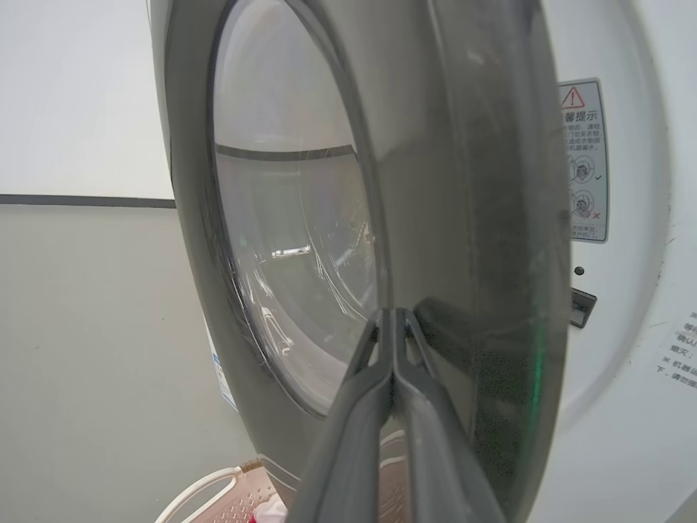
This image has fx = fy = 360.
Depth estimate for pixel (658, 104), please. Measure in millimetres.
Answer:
135
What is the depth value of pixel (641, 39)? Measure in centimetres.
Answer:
13.1
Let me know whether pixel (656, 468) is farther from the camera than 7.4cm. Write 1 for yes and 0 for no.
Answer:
1
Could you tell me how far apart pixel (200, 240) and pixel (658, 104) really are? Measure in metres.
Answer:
0.390
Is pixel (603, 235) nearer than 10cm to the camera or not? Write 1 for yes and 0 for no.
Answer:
0
